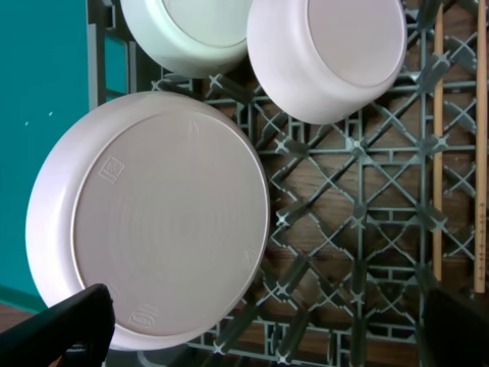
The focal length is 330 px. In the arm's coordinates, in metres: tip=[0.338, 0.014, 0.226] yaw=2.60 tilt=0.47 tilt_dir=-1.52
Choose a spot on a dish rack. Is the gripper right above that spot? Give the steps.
Dish rack: at (354, 204)
Going straight down, the gripper lands at: (335, 208)
Error right in the image ≈ 0.017 m
Error up in the image ≈ 0.007 m
Image right, in the arm's axes = (cos(yaw), sin(yaw)) = (cos(2.60), sin(2.60)) = (-0.857, 0.516)
Image up, in the arm's axes = (-sin(yaw), cos(yaw)) = (-0.516, -0.857)
Move = error right * image right + error up * image up = 0.017 * (-0.857, 0.516) + 0.007 * (-0.516, -0.857) = (-0.018, 0.003) m
New position = tip + move = (0.338, 0.014) + (-0.018, 0.003) = (0.320, 0.017) m
Length of the move = sqrt((-0.018)^2 + 0.003^2) = 0.018 m
Lined up (within 0.02 m)? 0.018 < 0.02, so yes
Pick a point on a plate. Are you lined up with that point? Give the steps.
Plate: at (160, 214)
Going straight down, the gripper lands at: (335, 208)
Error right in the image ≈ -0.102 m
Error up in the image ≈ 0.009 m
Image right, in the arm's axes = (cos(yaw), sin(yaw)) = (cos(2.60), sin(2.60)) = (-0.857, 0.516)
Image up, in the arm's axes = (-sin(yaw), cos(yaw)) = (-0.516, -0.857)
Move = error right * image right + error up * image up = -0.102 * (-0.857, 0.516) + 0.009 * (-0.516, -0.857) = (0.083, -0.060) m
New position = tip + move = (0.338, 0.014) + (0.083, -0.060) = (0.421, -0.046) m
Length of the move = sqrt(0.083^2 + (-0.060)^2) = 0.102 m
Lined up (within 0.02 m)? 0.102 >= 0.02, so no
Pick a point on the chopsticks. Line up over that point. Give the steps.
Chopsticks: at (478, 153)
Going straight down, the gripper lands at: (335, 208)
Error right in the image ≈ 0.113 m
Error up in the image ≈ 0.052 m
Image right, in the arm's axes = (cos(yaw), sin(yaw)) = (cos(2.60), sin(2.60)) = (-0.857, 0.516)
Image up, in the arm's axes = (-sin(yaw), cos(yaw)) = (-0.516, -0.857)
Move = error right * image right + error up * image up = 0.113 * (-0.857, 0.516) + 0.052 * (-0.516, -0.857) = (-0.124, 0.014) m
New position = tip + move = (0.338, 0.014) + (-0.124, 0.014) = (0.214, 0.028) m
Length of the move = sqrt((-0.124)^2 + 0.014^2) = 0.125 m
Already lined up (within 0.02 m)? 0.125 >= 0.02, so no
